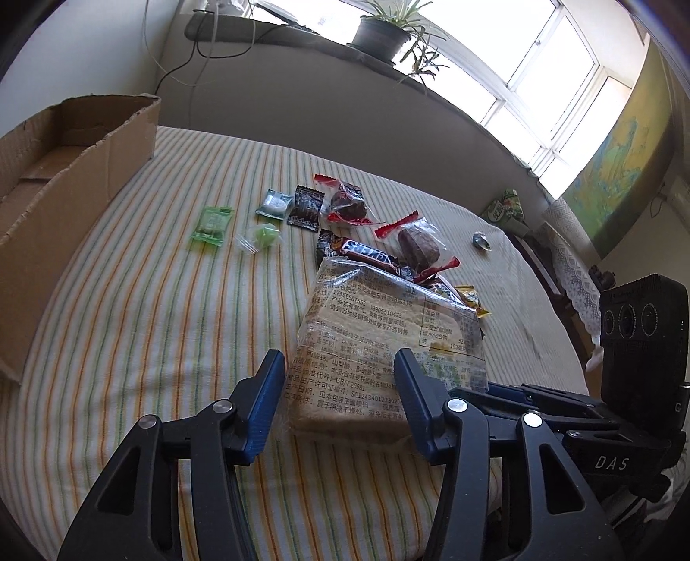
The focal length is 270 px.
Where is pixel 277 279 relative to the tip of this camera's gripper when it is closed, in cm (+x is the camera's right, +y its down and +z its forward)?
(-4.2, -4.0, 4.3)

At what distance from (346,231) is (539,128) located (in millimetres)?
2176

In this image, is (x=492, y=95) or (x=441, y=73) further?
(x=492, y=95)

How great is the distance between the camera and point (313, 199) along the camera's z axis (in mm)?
241

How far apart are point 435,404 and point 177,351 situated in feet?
0.39

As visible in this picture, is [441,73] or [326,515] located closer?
[326,515]

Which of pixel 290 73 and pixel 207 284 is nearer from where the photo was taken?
pixel 207 284

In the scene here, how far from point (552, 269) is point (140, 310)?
1.42m

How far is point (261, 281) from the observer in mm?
167

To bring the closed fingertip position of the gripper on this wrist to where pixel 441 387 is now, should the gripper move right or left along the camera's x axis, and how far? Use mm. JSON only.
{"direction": "right", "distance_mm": 37}

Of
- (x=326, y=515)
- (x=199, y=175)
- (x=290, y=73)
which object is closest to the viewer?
(x=326, y=515)

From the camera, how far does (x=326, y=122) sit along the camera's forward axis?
22.53 inches

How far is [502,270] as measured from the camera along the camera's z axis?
0.37 m

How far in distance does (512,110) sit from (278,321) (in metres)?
2.03

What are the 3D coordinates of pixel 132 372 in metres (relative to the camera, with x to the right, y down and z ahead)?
(-0.099, 0.041, 0.093)

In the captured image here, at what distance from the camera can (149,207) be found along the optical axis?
0.16 m

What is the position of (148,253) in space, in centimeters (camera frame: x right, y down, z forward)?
(-12.3, -2.1, 13.9)

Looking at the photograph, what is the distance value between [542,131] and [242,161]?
2.26 meters

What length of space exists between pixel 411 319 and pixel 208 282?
11.9cm

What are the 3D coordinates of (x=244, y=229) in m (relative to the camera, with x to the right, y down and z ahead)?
(-0.073, -0.044, 0.190)

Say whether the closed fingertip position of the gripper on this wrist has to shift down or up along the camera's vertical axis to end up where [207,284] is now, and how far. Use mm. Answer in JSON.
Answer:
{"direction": "up", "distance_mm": 36}

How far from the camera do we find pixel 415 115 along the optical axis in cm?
59.6

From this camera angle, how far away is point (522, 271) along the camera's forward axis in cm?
40.6

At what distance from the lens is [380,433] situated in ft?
0.35

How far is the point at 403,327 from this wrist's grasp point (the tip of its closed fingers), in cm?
3.6

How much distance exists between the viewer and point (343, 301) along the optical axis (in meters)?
0.13

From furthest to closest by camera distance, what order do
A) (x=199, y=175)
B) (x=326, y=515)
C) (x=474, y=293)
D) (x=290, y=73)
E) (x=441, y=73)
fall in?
(x=441, y=73) → (x=290, y=73) → (x=474, y=293) → (x=199, y=175) → (x=326, y=515)
